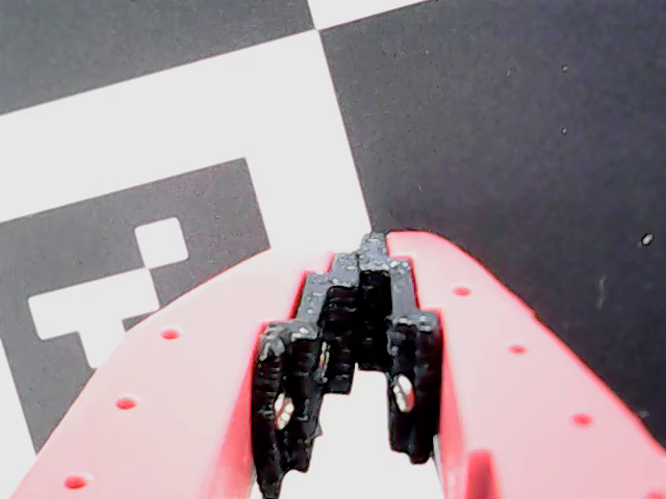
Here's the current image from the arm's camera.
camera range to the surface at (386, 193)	12 centimeters.
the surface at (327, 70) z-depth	12 centimeters.
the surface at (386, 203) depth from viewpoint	12 centimeters.
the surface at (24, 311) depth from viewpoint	12 centimeters.
